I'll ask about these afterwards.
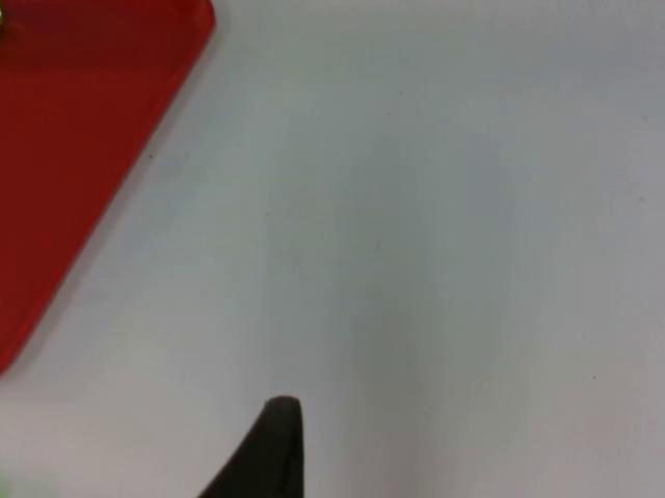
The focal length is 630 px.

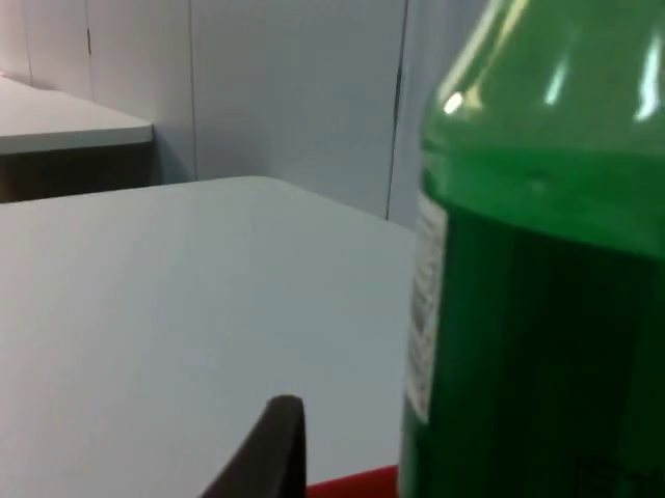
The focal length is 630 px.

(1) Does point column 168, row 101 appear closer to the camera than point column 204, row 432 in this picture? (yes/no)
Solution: no
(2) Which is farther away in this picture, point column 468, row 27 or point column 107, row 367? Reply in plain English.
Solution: Seen from the camera, of point column 468, row 27 and point column 107, row 367 the further one is point column 468, row 27.
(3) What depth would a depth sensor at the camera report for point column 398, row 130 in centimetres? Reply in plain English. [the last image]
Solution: From the lens, point column 398, row 130 is about 56.5 centimeters away.
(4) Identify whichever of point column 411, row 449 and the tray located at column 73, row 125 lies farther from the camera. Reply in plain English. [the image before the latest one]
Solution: For point column 411, row 449 versus the tray located at column 73, row 125, the deeper object is the tray located at column 73, row 125.
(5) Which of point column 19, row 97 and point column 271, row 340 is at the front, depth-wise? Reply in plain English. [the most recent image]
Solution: Comparing point column 19, row 97 and point column 271, row 340, the smaller distance from the camera belongs to point column 271, row 340.
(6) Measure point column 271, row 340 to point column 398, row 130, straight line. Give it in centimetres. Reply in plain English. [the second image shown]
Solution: The distance from point column 271, row 340 to point column 398, row 130 is 27.2 centimeters.
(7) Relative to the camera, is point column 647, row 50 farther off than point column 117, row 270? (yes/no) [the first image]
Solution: yes
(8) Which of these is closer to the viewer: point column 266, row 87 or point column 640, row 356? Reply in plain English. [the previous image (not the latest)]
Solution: In the depth comparison of point column 266, row 87 and point column 640, row 356, the closer one is point column 640, row 356.
